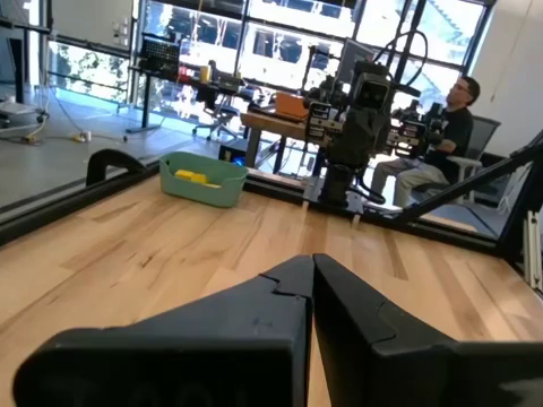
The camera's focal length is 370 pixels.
1. Of the spot at (x=406, y=124) and the spot at (x=15, y=37), which sits deeper in the scene?
The spot at (x=15, y=37).
2. Say whether the spot at (x=508, y=130) sits closer to the lens than the spot at (x=16, y=314) does.
No.
3. Based on this photo, what's the distance between the spot at (x=508, y=130) and the spot at (x=108, y=130)? Roughly is fine.
443 cm.
4. Could you estimate how far the spot at (x=123, y=158) is from the camera? Roughly is fine.
68 cm.
